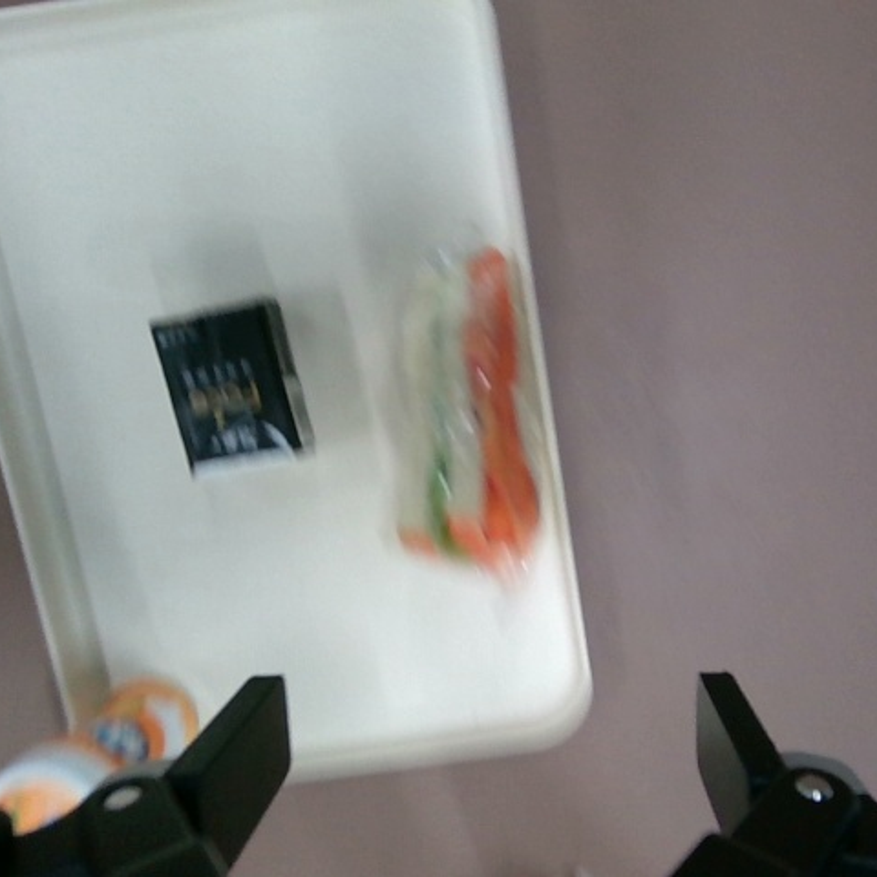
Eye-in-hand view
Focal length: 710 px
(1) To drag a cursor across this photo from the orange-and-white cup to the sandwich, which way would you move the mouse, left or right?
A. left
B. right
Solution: B.
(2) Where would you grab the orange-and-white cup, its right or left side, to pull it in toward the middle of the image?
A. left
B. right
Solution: B.
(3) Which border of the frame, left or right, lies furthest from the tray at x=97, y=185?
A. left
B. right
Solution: B.
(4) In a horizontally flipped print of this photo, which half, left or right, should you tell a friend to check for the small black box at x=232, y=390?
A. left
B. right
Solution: B.
